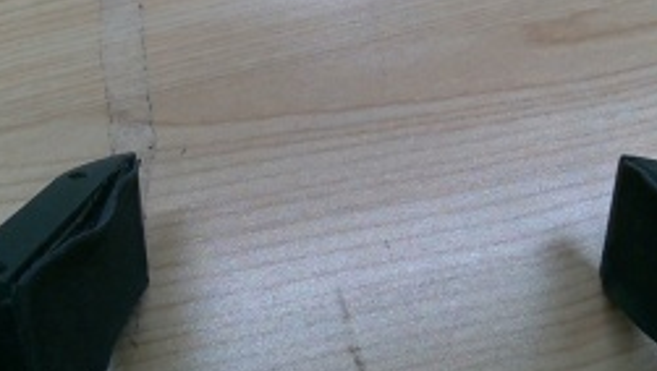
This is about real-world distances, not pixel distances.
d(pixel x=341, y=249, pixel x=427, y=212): 0.018 m.
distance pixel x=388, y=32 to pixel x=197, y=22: 0.043 m.
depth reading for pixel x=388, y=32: 0.126 m.
